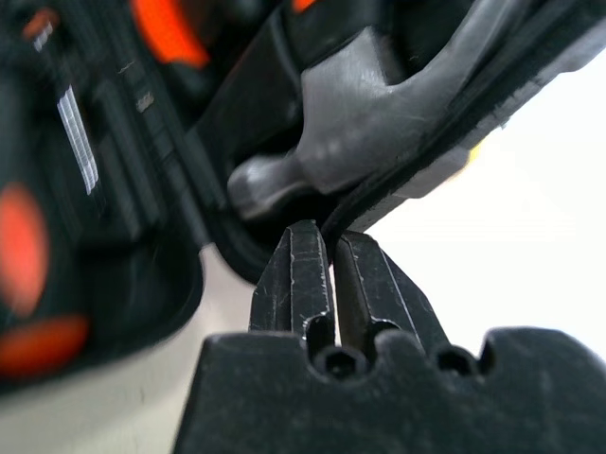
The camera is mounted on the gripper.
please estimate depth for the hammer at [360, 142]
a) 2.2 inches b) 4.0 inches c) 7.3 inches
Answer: b)
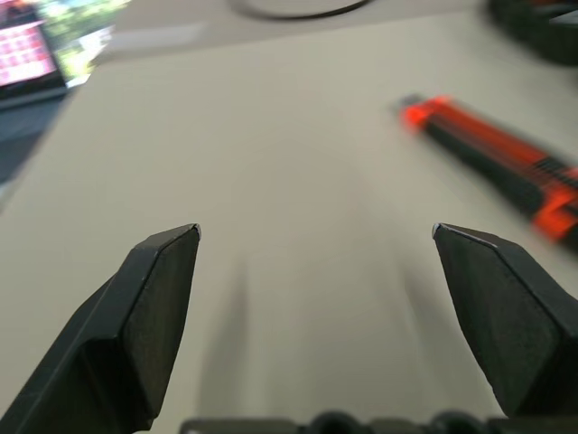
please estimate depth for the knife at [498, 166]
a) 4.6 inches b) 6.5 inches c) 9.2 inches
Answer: b)
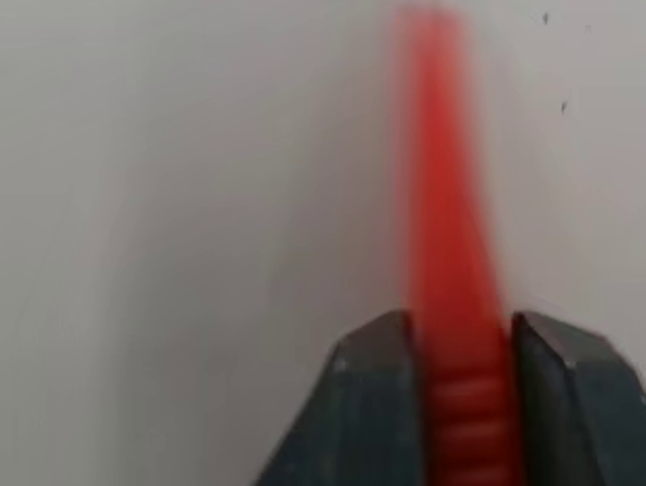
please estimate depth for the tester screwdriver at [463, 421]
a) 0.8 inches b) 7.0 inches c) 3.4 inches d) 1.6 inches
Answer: c)
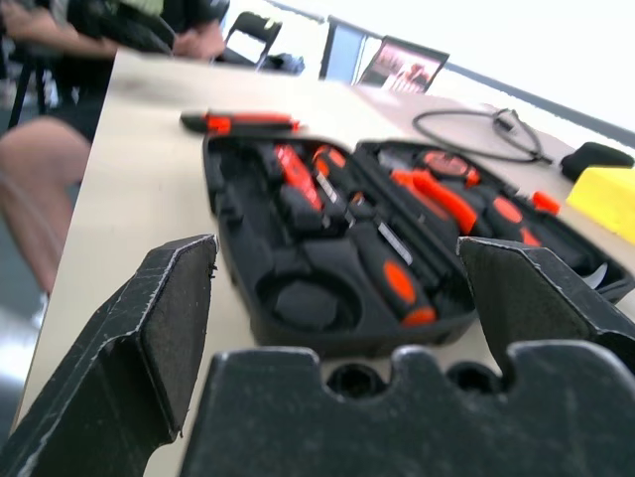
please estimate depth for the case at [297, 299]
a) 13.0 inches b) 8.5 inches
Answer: b)
